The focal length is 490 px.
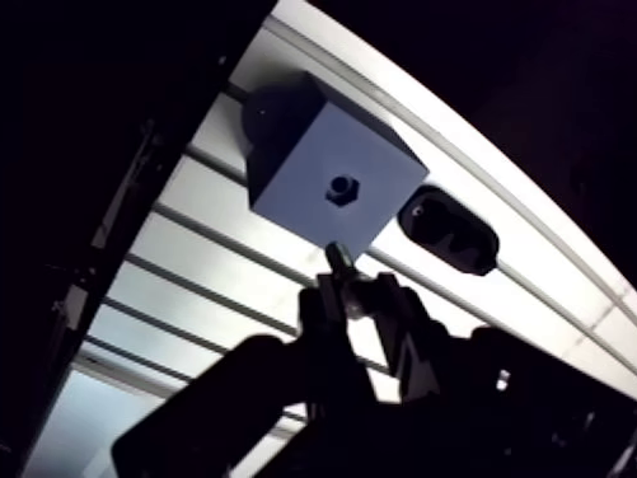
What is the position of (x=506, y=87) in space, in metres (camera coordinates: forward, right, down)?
(1.301, 0.556, -0.439)

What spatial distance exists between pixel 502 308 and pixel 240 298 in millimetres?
248

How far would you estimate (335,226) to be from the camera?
0.925ft

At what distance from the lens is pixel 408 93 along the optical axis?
318 mm

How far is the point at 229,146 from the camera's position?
318mm

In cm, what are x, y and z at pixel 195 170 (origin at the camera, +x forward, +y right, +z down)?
(32.3, -8.4, -4.7)

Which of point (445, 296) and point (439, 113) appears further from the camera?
point (445, 296)

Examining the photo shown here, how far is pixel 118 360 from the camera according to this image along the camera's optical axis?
0.41 m

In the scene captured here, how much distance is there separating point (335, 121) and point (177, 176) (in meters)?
0.13

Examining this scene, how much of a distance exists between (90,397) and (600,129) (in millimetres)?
1625

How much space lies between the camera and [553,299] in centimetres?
45.8

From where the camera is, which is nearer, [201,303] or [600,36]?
[201,303]

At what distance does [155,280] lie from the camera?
1.201 ft

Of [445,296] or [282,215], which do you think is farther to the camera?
[445,296]

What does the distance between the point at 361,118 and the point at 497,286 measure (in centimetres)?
24.1

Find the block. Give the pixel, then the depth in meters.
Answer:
(305, 146), 0.253 meters

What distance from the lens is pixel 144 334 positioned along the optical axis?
395 millimetres

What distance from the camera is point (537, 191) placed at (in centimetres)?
37.8
